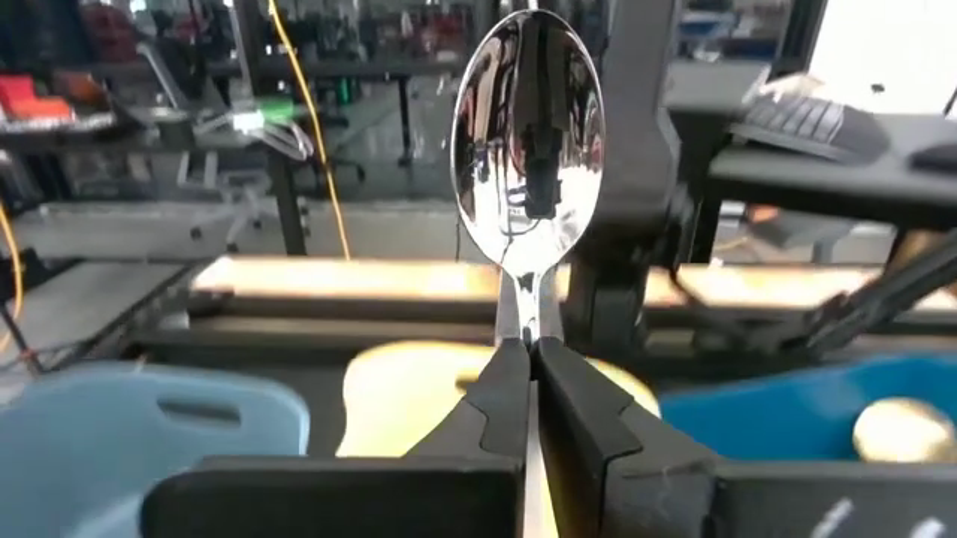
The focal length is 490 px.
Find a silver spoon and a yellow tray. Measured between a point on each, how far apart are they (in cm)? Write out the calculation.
Silver spoon: at (527, 136), depth ~ 10.4 cm
Yellow tray: at (397, 392), depth ~ 24.4 cm
Gap across the image ~ 10.3 cm
Depth gap = 24.4 - 10.4 = 14.0 cm
Total distance = sqrt(gap across the image**2 + depth gap**2) = sqrt(10.3**2 + 14.0**2) = 17.4 cm
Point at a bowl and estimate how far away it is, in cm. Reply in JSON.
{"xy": [150, 434], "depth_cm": 24.2}
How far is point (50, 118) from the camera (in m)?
1.661
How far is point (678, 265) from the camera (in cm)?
31.7
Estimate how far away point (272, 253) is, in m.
2.424
